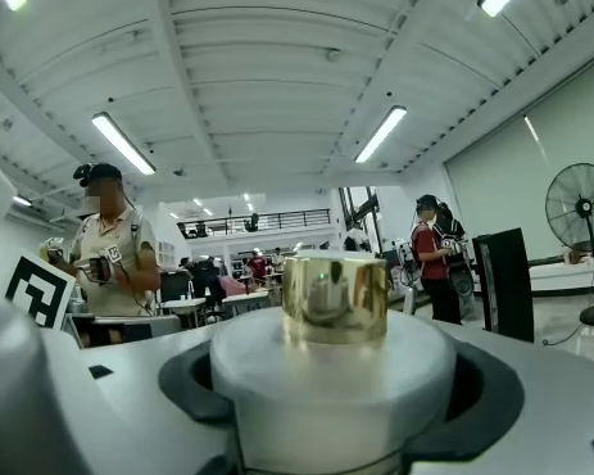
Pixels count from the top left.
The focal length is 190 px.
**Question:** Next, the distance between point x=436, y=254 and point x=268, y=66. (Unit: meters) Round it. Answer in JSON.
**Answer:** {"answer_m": 2.3}

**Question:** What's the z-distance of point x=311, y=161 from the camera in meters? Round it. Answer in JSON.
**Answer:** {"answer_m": 3.2}

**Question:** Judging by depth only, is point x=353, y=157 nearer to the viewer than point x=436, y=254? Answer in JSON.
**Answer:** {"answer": false}

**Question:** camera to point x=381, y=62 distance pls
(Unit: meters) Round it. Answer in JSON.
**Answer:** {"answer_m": 1.3}

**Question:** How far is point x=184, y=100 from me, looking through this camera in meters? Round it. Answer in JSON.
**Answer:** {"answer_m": 1.5}

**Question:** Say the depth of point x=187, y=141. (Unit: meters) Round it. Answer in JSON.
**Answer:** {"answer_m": 2.3}

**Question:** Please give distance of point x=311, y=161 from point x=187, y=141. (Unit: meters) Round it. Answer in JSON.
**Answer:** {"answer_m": 1.9}

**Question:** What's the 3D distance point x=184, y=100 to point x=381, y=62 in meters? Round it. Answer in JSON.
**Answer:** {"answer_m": 1.9}

